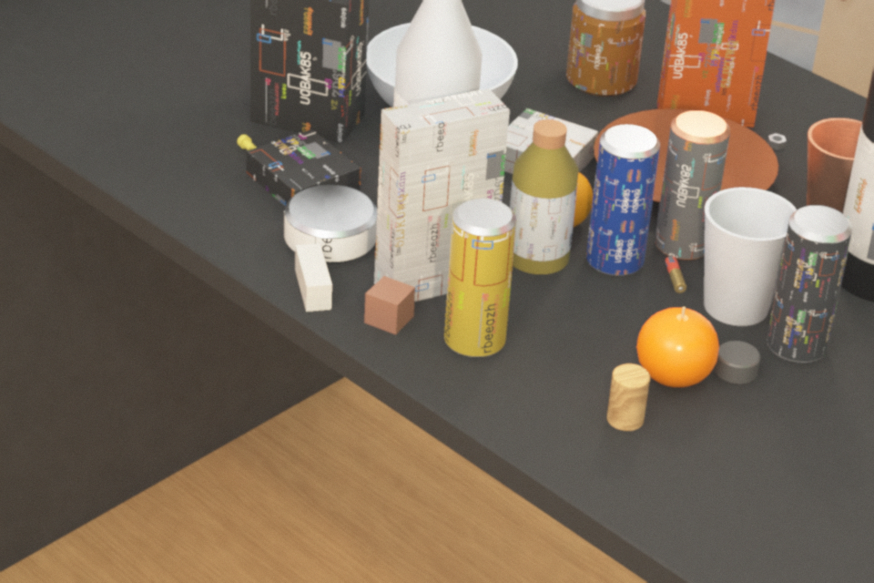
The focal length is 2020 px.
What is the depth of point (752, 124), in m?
2.07
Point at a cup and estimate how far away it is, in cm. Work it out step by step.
Position in the image: (743, 253)
Edges: (721, 321), (755, 188)
Apparent size = √((755 - 721)² + (321 - 188)²) = 137 px
Real size ≈ 12.1 cm
Distance from the camera = focal length · real size / apparent size = 2020 · 12.1 / 137 = 178.4 cm
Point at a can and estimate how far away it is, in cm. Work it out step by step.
Position in the image: (808, 283)
Edges: (793, 362), (824, 206)
Apparent size = √((824 - 793)² + (362 - 206)²) = 159 px
Real size ≈ 14.0 cm
Distance from the camera = focal length · real size / apparent size = 2020 · 14.0 / 159 = 177.9 cm
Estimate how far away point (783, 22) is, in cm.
321.2
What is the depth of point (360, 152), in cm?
199.2
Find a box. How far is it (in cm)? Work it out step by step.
Position in the image: (300, 166)
Edges: (251, 176), (347, 157)
Apparent size = √((347 - 251)² + (176 - 157)²) = 98 px
Real size ≈ 9.3 cm
Distance from the camera = focal length · real size / apparent size = 2020 · 9.3 / 98 = 191.7 cm
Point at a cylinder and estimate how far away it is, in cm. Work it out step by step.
Position in the image: (628, 397)
Edges: (623, 430), (633, 364)
Apparent size = √((633 - 623)² + (430 - 364)²) = 67 px
Real size ≈ 5.5 cm
Distance from the camera = focal length · real size / apparent size = 2020 · 5.5 / 67 = 165.8 cm
